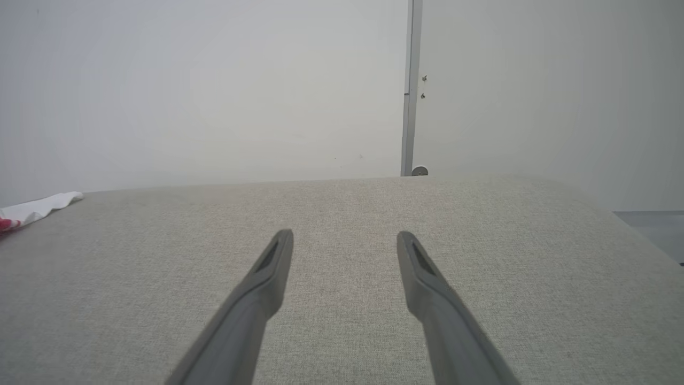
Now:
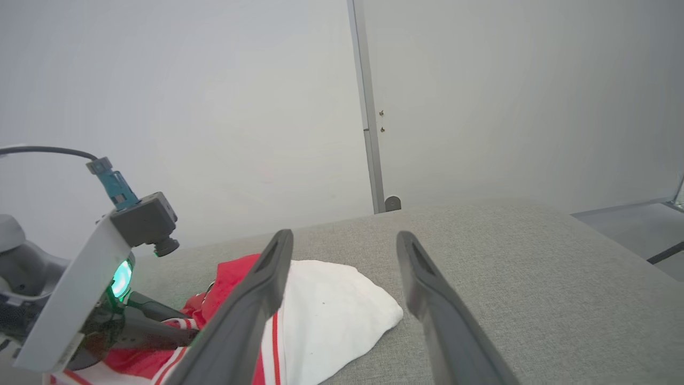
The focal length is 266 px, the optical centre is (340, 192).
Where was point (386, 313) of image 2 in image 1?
hidden
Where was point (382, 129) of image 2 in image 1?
[423, 95]
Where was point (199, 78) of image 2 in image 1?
[250, 18]
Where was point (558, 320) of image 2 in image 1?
[567, 281]
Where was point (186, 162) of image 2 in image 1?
[228, 102]
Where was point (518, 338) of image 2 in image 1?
[525, 288]
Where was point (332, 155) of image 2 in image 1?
[367, 114]
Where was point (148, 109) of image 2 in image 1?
[199, 43]
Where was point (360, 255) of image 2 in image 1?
[386, 204]
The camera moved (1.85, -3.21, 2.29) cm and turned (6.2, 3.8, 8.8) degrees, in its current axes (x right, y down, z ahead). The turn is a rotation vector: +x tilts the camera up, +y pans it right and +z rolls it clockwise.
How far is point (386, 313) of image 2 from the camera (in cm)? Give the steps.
Match in image 1: hidden, so can't triangulate
Depth by eye ≈ 24.0 cm
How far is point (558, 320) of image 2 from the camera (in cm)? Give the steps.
Match in image 1: (567, 281)
Lens distortion: too large to triangulate
Depth by eye ≈ 21.9 cm
